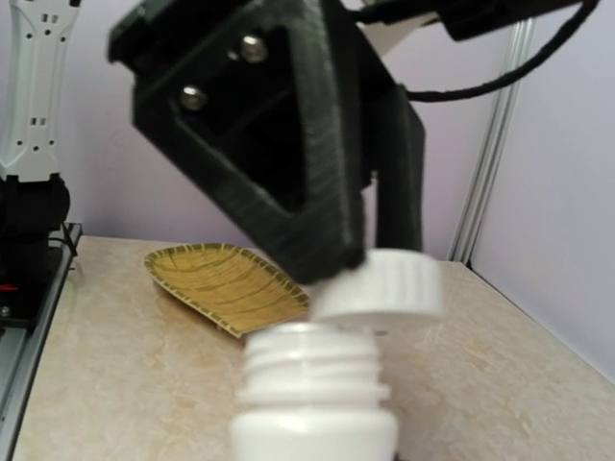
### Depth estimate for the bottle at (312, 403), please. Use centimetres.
7.8 cm.

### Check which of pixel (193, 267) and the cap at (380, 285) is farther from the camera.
Pixel (193, 267).

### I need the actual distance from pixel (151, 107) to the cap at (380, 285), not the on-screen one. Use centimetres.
8.1 cm.

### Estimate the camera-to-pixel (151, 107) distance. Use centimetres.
13.0 cm.

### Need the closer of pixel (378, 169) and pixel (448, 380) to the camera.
Pixel (378, 169).

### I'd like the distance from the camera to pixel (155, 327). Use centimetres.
54.0 cm.

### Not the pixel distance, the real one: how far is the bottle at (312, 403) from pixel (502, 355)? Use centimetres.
62.7 cm.

